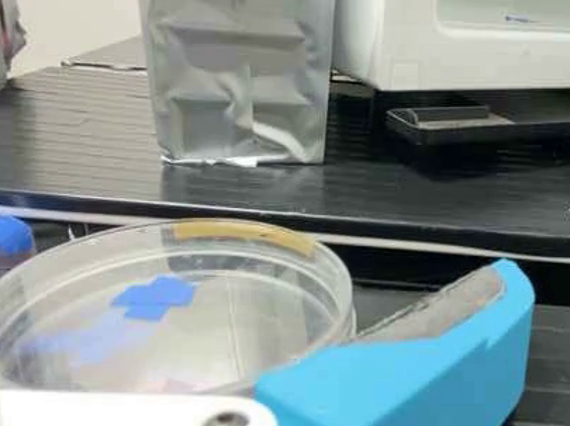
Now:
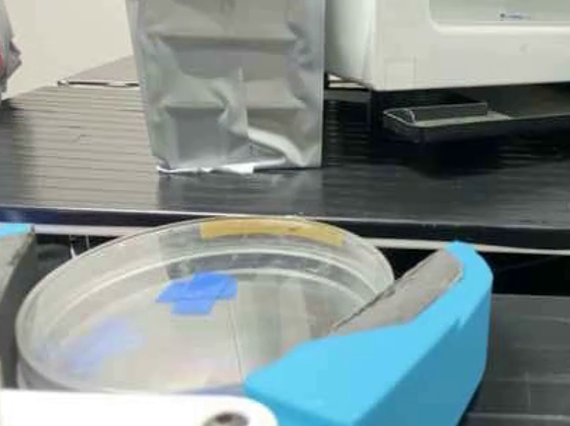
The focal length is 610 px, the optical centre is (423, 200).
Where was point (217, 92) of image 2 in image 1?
[224, 85]
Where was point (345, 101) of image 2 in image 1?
[347, 96]
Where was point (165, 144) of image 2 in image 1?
[170, 134]
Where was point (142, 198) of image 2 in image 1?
[145, 188]
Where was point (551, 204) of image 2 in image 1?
[547, 211]
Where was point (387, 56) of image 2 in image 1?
[393, 57]
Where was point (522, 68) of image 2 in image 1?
[525, 73]
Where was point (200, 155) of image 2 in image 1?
[205, 146]
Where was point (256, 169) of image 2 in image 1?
[260, 163]
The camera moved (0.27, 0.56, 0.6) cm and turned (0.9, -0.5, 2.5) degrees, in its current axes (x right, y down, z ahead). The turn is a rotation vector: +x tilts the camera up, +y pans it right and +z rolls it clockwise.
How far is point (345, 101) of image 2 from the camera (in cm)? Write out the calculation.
Match in image 1: (347, 96)
Lens distortion: small
With the camera's turn undone = (347, 96) rotated by (-0.9, 0.5, -2.5) degrees = (348, 109)
Shift in y = 109 - 101 = 8 px, too small to triangulate
Depth ≈ 49.6 cm
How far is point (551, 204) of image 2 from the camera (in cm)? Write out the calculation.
Match in image 1: (547, 211)
Lens distortion: small
With the camera's turn undone = (547, 211) rotated by (-0.9, 0.5, -2.5) degrees = (553, 215)
Shift in y = 215 - 204 = 11 px
Pixels from centre = 215 - 200 = 15 px
Depth = (focal length * move down - pixels from centre * move ahead) / shift = (610 * 0.56 - 15 * 0.6) / 11 = (341.6 - 9) / 11 = 332.6 / 11 = 30.2 cm
